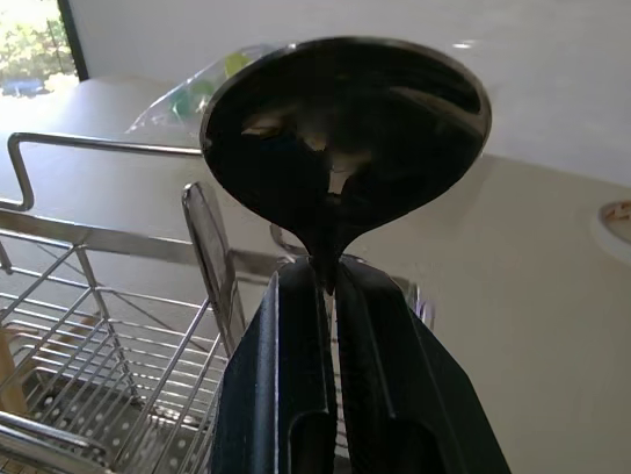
[request] Width across the spoon located at (333, 136), please. (Unit: cm)
[reply] 4
[request] depth of the spoon located at (333, 136)
(Unit: cm)
[reply] 9
